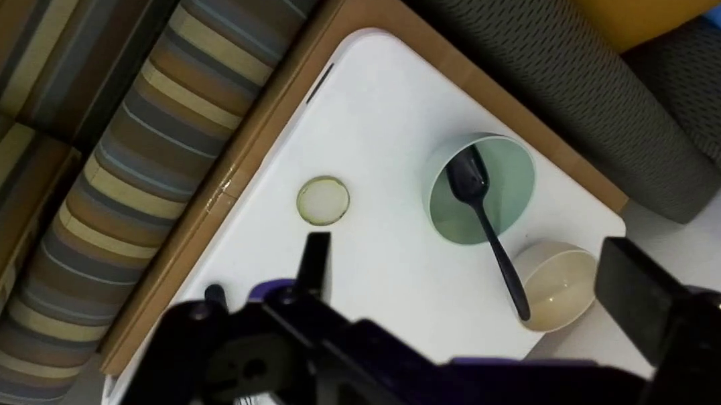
is pixel (32, 306) further away than 30 centimetres from cam
Yes or no?
yes

How far does pixel (464, 224) lie from the point of view of this shot? A rough figure will do. Spell it out.
sixty-three centimetres

How far away from the viewer does pixel (448, 117) sit? A rough figure will do. Spell it out.
sixty-two centimetres

I'd like to know the distance between pixel (484, 341) and pixel (448, 117). A rough figure will do. Spell it out.
forty-three centimetres

How far away from the viewer does pixel (30, 223) sit? A rough figure will do. Spell it out.
sixty-three centimetres

Less than 36 centimetres between the lens and pixel (541, 15)? Yes or no?
no

